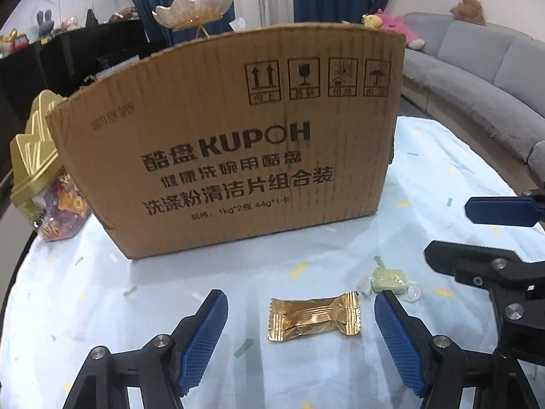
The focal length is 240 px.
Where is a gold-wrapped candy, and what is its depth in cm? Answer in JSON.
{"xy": [314, 317], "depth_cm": 14.4}
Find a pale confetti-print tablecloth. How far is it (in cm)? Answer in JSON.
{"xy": [107, 317], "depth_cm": 14.5}
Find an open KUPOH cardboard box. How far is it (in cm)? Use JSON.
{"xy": [228, 148], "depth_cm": 13.0}
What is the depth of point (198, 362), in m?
0.075
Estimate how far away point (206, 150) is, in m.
0.127
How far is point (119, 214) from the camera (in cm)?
14.2
